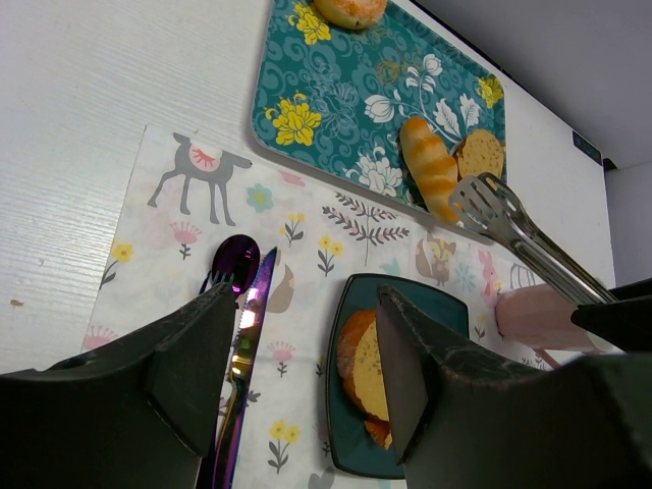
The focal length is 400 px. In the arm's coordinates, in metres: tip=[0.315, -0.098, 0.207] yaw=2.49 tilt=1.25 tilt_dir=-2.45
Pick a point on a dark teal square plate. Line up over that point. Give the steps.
Dark teal square plate: pixel (357, 452)
Going straight down, the gripper lands at: (170, 330)
Gap right in the picture: about 0.162 m
Gap up in the picture: about -0.097 m
Picture right, in the arm's axes = (cos(yaw), sin(yaw)) = (cos(2.49), sin(2.49)) = (-0.795, 0.606)
Picture up, in the arm's axes = (-sin(yaw), cos(yaw)) = (-0.606, -0.795)
Move = gap right * picture right + gap up * picture up = 0.162 * (-0.795, 0.606) + (-0.097) * (-0.606, -0.795) = (-0.070, 0.175) m
Goal = tip + move = (0.315, -0.098) + (-0.070, 0.175) = (0.245, 0.077) m
Distance to move = sqrt((-0.070)^2 + 0.175^2) = 0.188 m
Already lined up (within 0.02 m)? 0.188 >= 0.02, so no
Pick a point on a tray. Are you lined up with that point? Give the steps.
Tray: pixel (338, 91)
Going straight down, the gripper lands at: (170, 330)
Gap right in the picture: about 0.146 m
Gap up in the picture: about 0.266 m
Picture right, in the arm's axes = (cos(yaw), sin(yaw)) = (cos(2.49), sin(2.49)) = (-0.795, 0.606)
Picture up, in the arm's axes = (-sin(yaw), cos(yaw)) = (-0.606, -0.795)
Move = gap right * picture right + gap up * picture up = 0.146 * (-0.795, 0.606) + 0.266 * (-0.606, -0.795) = (-0.277, -0.123) m
Goal = tip + move = (0.315, -0.098) + (-0.277, -0.123) = (0.038, -0.221) m
Distance to move = sqrt((-0.277)^2 + (-0.123)^2) = 0.303 m
Lined up (within 0.02 m)? 0.303 >= 0.02, so no
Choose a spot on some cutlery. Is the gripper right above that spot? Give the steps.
Cutlery: pixel (252, 316)
Going straight down, the gripper lands at: (170, 330)
Gap right in the picture: about 0.065 m
Gap up in the picture: about 0.016 m
Picture right, in the arm's axes = (cos(yaw), sin(yaw)) = (cos(2.49), sin(2.49)) = (-0.795, 0.606)
Picture up, in the arm's axes = (-sin(yaw), cos(yaw)) = (-0.606, -0.795)
Move = gap right * picture right + gap up * picture up = 0.065 * (-0.795, 0.606) + 0.016 * (-0.606, -0.795) = (-0.061, 0.027) m
Goal = tip + move = (0.315, -0.098) + (-0.061, 0.027) = (0.254, -0.071) m
Distance to move = sqrt((-0.061)^2 + 0.027^2) = 0.067 m
Lined up (within 0.02 m)? 0.067 >= 0.02, so no
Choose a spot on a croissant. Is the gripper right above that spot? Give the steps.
Croissant: pixel (431, 165)
Going straight down, the gripper lands at: (170, 330)
Gap right in the picture: about 0.246 m
Gap up in the picture: about 0.190 m
Picture right, in the arm's axes = (cos(yaw), sin(yaw)) = (cos(2.49), sin(2.49)) = (-0.795, 0.606)
Picture up, in the arm's axes = (-sin(yaw), cos(yaw)) = (-0.606, -0.795)
Move = gap right * picture right + gap up * picture up = 0.246 * (-0.795, 0.606) + 0.190 * (-0.606, -0.795) = (-0.311, -0.002) m
Goal = tip + move = (0.315, -0.098) + (-0.311, -0.002) = (0.004, -0.100) m
Distance to move = sqrt((-0.311)^2 + (-0.002)^2) = 0.311 m
Lined up (within 0.02 m)? 0.311 >= 0.02, so no
